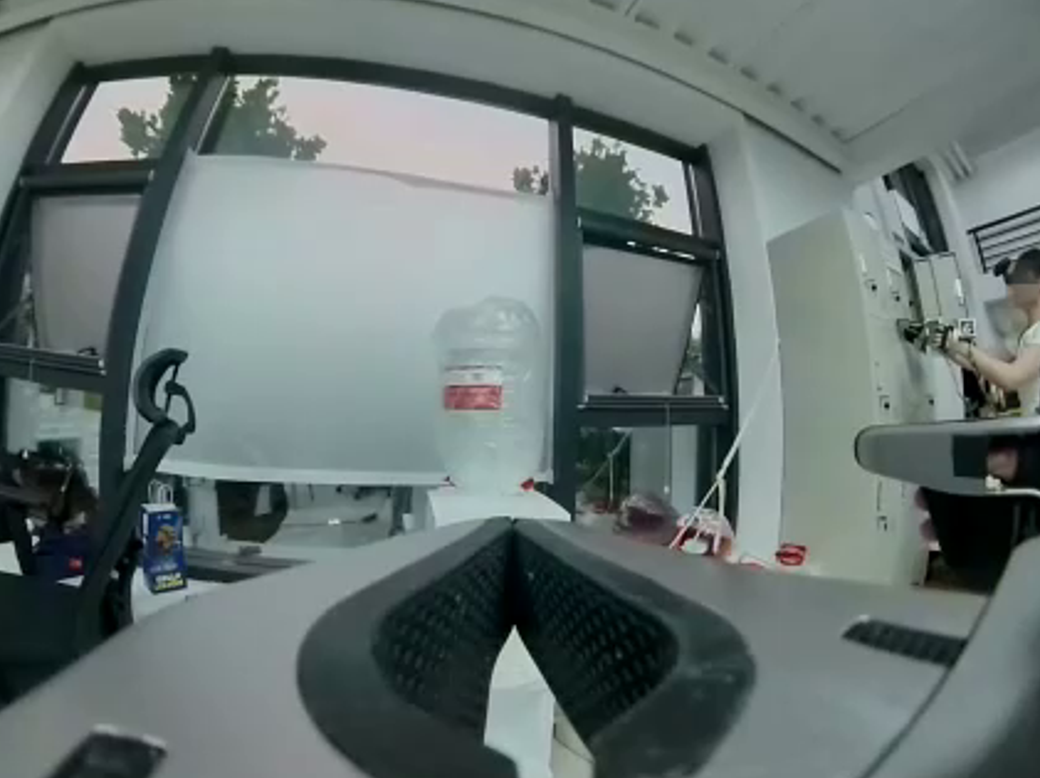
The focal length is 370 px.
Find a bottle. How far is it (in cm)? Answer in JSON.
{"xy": [490, 344], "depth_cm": 82.6}
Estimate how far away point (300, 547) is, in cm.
118.2
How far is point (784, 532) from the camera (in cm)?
127.4
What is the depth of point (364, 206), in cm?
136.5
